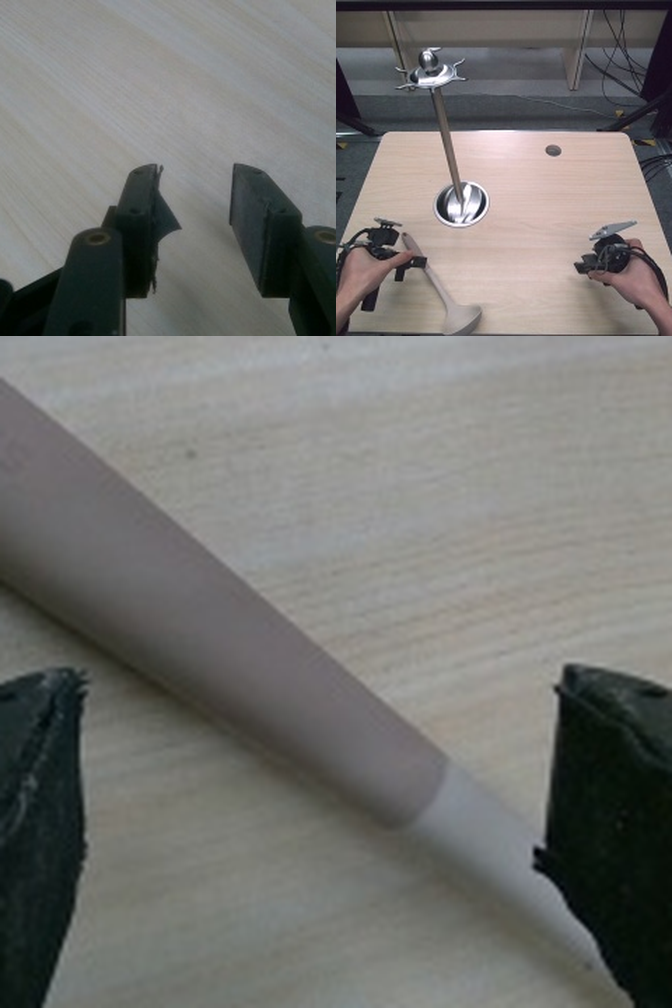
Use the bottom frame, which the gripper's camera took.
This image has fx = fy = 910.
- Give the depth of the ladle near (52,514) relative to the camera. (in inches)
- 4.8 in or so.
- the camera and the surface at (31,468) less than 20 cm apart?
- yes
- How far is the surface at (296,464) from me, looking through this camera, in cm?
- Approximately 15.4 cm.
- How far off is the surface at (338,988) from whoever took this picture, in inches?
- Approximately 5.9 in.
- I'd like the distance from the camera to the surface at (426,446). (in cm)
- Looks like 16.3 cm.
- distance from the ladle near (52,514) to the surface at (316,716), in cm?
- Roughly 4.7 cm in a straight line.
